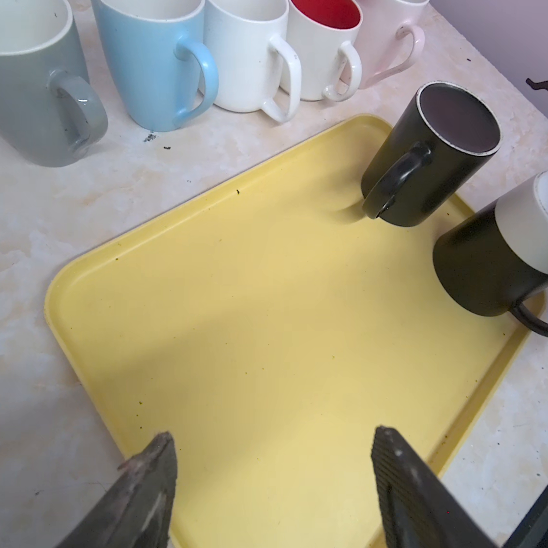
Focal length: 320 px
(1) What is the distance that the fingertips are from the yellow tray at (260, 326)?
A) 490 millimeters
B) 159 millimeters
C) 90 millimeters
D) 279 millimeters
Solution: B
(2) What is the distance that the fingertips are from the black mug at (444, 139)?
A) 249 millimeters
B) 501 millimeters
Solution: A
